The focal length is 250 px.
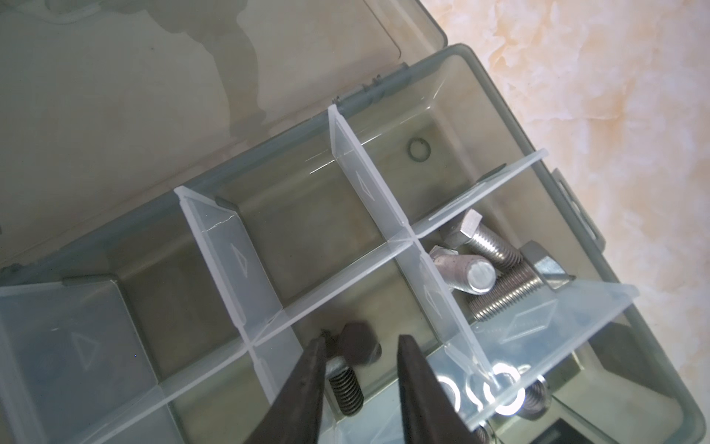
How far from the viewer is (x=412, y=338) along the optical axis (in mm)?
89

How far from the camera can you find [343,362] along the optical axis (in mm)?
122

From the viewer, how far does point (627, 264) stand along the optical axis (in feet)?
0.546

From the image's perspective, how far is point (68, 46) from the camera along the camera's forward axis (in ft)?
0.516

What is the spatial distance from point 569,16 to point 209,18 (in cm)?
26.9

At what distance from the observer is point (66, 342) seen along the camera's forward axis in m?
0.102

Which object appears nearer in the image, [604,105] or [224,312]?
[224,312]

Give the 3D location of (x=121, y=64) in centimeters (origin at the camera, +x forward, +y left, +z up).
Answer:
(15.8, 15.2, 8.8)

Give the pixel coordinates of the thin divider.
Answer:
(442, 307)

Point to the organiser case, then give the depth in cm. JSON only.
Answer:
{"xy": [496, 115], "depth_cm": 12.6}

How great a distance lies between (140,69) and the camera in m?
0.159

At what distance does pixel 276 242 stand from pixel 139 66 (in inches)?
5.51

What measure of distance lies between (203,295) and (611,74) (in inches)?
12.55

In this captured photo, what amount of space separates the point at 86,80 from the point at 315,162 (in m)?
0.153

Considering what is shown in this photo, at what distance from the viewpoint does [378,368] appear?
14.2cm

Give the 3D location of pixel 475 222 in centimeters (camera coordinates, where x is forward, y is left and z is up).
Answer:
(13.4, -6.4, -0.6)

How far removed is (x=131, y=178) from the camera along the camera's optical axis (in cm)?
14.8

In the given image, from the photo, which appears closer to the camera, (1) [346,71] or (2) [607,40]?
(1) [346,71]

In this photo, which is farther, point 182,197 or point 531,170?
point 531,170
